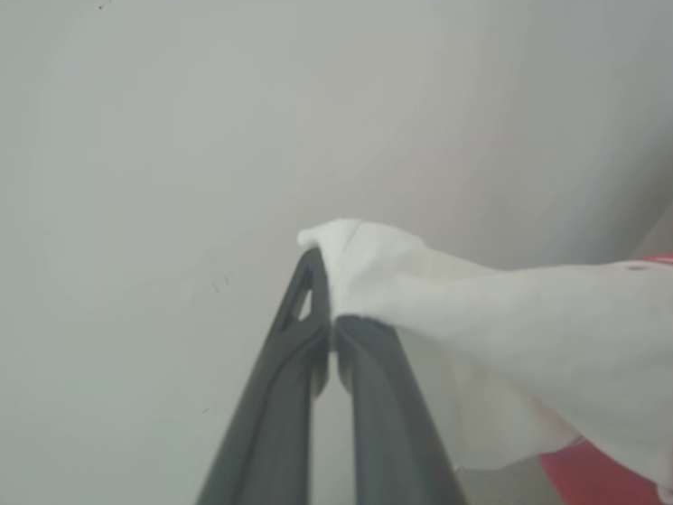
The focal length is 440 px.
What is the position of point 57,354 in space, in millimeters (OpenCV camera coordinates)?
(-195, 71, 315)

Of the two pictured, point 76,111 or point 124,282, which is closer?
point 76,111

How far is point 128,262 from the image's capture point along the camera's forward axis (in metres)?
0.312

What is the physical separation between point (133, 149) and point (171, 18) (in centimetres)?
8.7

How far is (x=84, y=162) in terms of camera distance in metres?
0.279

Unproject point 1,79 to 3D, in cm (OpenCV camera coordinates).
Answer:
(-19.3, -9.9, 24.9)

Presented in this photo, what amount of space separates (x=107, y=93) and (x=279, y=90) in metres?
0.110

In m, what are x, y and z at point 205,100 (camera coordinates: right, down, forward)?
(-0.088, -0.103, 0.295)

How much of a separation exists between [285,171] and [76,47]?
0.152m

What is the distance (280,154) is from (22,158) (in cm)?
16.2

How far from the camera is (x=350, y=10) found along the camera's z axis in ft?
1.016

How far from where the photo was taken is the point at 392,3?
1.046 ft

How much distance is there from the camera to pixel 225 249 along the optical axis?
0.336 metres

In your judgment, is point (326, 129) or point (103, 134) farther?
point (326, 129)

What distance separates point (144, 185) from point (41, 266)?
84mm

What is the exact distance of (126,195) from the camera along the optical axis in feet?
0.973

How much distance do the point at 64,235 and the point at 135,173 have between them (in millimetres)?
60

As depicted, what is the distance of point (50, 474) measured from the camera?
1.140 ft

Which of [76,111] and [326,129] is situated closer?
[76,111]

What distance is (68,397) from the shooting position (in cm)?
33.0

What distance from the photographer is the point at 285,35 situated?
11.79 inches
